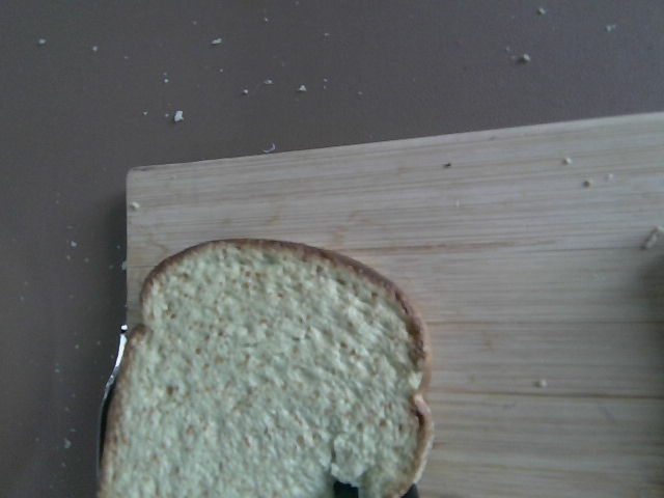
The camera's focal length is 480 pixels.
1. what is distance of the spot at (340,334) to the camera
15.2 centimeters
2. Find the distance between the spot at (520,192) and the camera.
15.8 centimeters
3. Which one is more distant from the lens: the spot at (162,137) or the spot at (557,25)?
The spot at (162,137)
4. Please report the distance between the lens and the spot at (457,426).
15.6 centimeters
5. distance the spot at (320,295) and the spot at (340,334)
1.4 centimeters
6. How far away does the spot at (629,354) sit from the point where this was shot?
14.6 centimeters
